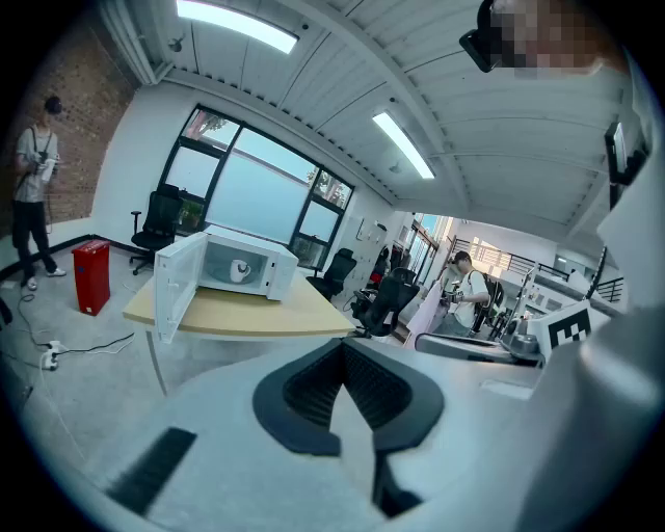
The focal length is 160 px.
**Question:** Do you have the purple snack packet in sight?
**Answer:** nope

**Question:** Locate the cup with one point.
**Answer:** x=240, y=271

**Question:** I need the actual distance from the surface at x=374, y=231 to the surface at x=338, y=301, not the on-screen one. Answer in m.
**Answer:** Looks like 1.68 m.

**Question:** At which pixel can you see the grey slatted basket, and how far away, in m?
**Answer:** There isn't a grey slatted basket in this view.

